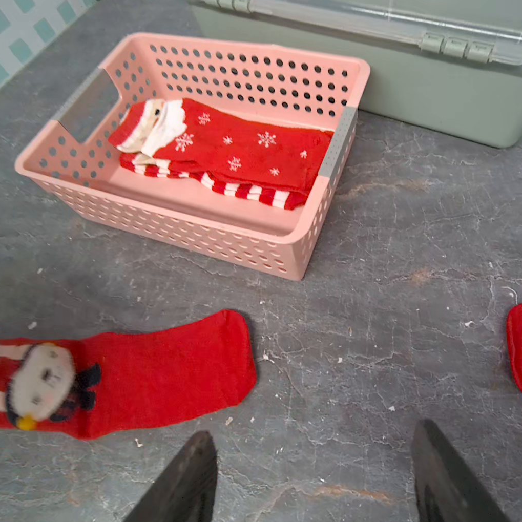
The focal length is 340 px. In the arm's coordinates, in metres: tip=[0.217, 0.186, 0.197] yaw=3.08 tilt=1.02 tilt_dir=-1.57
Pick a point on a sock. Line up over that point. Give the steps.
Sock: at (160, 379)
Going straight down, the gripper lands at: (336, 478)
Error right in the image ≈ -0.149 m
Error up in the image ≈ 0.068 m
Image right, in the arm's axes = (cos(yaw), sin(yaw)) = (cos(3.08), sin(3.08)) = (-0.998, 0.062)
Image up, in the arm's axes = (-sin(yaw), cos(yaw)) = (-0.062, -0.998)
Move = error right · image right + error up · image up = -0.149 · (-0.998, 0.062) + 0.068 · (-0.062, -0.998) = (0.144, -0.077) m
Goal = tip + move = (0.217, 0.186) + (0.144, -0.077) = (0.361, 0.109) m
Distance to move = √(0.144² + (-0.077)²) = 0.163 m
Lined up already (within 0.02 m)? 0.163 ≥ 0.02, so no
